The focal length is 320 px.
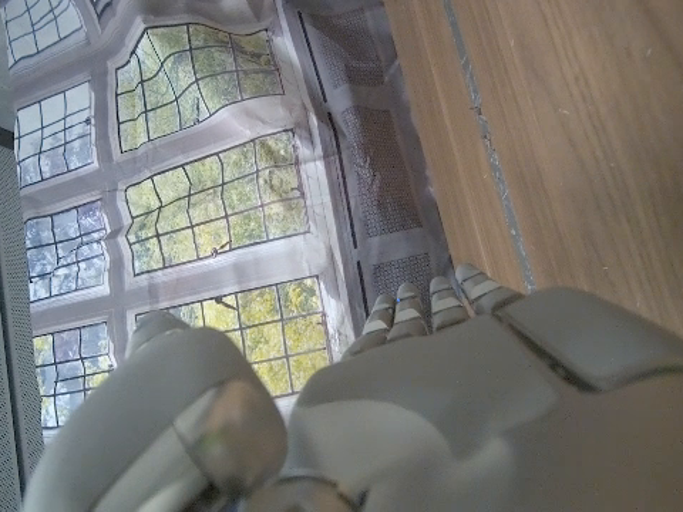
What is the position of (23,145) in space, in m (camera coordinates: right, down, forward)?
(-0.664, -0.211, 0.680)

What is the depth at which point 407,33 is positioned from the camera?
0.478 metres

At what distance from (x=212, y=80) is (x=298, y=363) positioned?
45.4cm

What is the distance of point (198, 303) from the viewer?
0.542 m

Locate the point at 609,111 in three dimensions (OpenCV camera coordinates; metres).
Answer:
(0.125, -0.062, 0.147)

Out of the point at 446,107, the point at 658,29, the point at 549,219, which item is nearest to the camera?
the point at 658,29

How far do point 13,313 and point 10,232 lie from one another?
303 mm

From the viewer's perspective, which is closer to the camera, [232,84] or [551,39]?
[551,39]

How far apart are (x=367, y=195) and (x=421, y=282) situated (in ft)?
0.511

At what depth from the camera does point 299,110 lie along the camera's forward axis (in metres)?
0.536

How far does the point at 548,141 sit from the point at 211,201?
0.493 meters

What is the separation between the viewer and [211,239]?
0.544 m

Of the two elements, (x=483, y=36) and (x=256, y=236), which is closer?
(x=483, y=36)

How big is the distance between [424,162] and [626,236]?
1.361 feet

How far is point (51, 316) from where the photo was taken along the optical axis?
0.619 meters

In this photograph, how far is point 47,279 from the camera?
2.092 ft

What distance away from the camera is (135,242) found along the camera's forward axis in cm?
58.6

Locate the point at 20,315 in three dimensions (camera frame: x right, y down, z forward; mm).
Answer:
(-1272, 217, 1276)

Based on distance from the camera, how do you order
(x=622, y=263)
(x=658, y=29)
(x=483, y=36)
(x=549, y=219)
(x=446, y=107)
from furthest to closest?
(x=446, y=107), (x=483, y=36), (x=549, y=219), (x=622, y=263), (x=658, y=29)

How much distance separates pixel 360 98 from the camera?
1.797 feet

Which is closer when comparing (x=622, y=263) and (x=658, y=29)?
(x=658, y=29)

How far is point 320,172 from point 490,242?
28.5 centimetres

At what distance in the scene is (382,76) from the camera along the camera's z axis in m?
0.578
